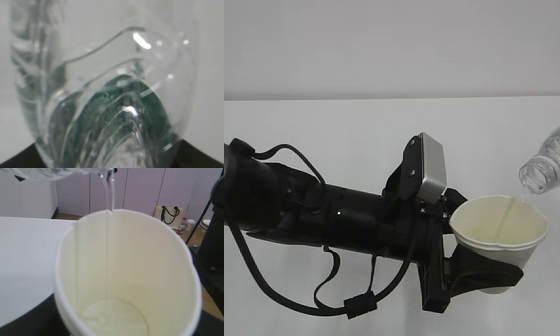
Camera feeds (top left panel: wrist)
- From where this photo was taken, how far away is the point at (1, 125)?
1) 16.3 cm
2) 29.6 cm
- 2
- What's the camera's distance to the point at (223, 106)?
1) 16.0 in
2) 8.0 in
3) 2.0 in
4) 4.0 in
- 1
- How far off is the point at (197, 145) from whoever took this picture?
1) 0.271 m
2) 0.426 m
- 2
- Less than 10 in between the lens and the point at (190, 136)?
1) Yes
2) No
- 2
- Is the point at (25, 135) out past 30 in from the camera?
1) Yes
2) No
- 2
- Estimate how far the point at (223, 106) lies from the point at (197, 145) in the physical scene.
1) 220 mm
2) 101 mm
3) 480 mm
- 2
